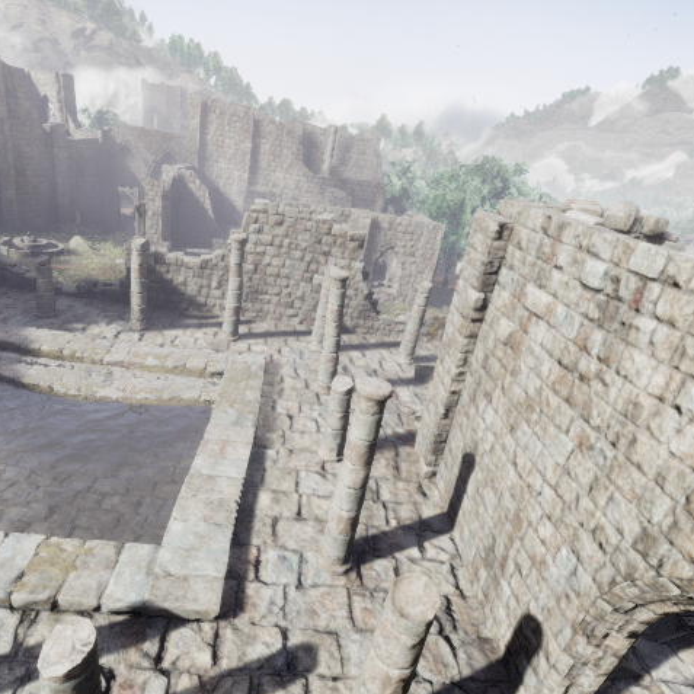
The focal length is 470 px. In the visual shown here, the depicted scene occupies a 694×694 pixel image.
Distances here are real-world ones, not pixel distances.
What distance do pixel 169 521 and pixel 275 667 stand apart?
132 inches

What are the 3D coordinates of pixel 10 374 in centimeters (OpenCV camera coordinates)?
(-1012, 84, 1338)

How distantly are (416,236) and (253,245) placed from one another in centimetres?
1563

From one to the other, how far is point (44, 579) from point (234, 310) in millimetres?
11551

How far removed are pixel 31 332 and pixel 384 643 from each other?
1518 centimetres

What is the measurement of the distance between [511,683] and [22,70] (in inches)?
2341

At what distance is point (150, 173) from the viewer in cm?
4591

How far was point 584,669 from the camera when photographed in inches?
246

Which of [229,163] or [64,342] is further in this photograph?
[229,163]

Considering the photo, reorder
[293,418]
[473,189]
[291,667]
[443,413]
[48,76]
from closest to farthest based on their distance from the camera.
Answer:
[291,667], [443,413], [293,418], [473,189], [48,76]

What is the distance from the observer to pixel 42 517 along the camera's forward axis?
883 centimetres

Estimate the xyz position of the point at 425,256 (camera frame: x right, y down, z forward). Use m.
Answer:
(5.22, -6.02, 32.26)

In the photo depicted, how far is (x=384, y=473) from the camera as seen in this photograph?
12.0m

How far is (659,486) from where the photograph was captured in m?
5.45

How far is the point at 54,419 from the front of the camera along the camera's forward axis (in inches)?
464

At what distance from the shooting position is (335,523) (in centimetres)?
841

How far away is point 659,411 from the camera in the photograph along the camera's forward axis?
222 inches

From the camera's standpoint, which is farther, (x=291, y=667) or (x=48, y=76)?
(x=48, y=76)

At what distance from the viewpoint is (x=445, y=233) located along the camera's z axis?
42.2 meters

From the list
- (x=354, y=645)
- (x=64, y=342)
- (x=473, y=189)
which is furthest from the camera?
(x=473, y=189)

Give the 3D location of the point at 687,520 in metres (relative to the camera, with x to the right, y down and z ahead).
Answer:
(3.58, 1.84, 5.05)

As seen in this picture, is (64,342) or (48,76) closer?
(64,342)

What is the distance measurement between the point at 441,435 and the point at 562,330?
15.6ft
